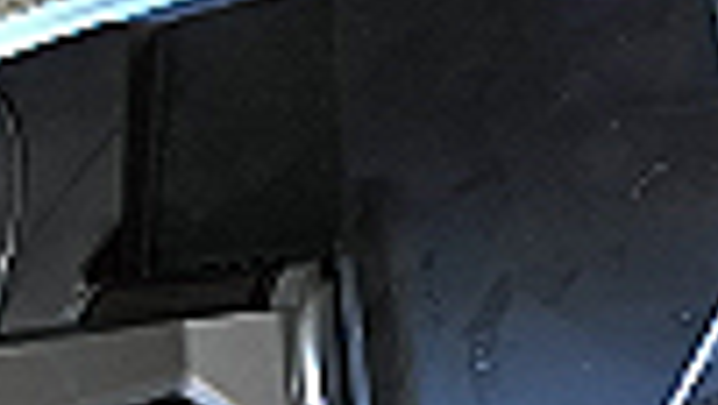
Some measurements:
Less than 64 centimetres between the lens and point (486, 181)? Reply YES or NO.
YES

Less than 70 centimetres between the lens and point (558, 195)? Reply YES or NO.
YES

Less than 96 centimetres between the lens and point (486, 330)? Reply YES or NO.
YES

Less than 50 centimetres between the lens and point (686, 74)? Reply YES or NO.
YES

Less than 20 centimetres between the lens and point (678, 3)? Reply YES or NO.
NO

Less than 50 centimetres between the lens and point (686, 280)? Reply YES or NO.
YES

